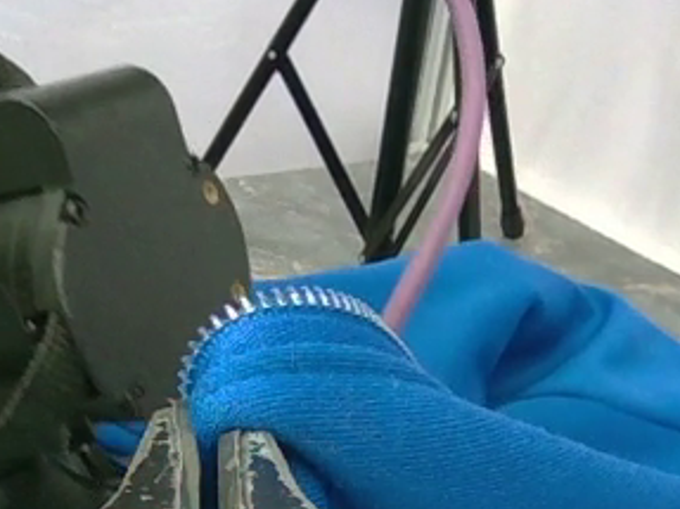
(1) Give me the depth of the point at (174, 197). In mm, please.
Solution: 196 mm
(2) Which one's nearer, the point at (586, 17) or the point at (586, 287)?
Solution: the point at (586, 287)
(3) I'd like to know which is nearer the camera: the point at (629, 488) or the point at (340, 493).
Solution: the point at (340, 493)
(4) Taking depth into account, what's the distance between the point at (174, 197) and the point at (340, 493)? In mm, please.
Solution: 82 mm
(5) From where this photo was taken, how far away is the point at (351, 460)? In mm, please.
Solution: 133 mm
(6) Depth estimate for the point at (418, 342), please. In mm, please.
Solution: 509 mm
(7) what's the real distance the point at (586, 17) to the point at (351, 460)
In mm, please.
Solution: 816 mm
